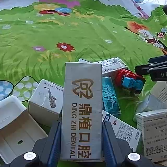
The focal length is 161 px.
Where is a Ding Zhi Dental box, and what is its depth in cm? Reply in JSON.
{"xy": [82, 109], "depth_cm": 11.7}
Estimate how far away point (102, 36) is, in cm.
41.5
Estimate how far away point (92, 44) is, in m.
0.37
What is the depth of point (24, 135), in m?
0.19
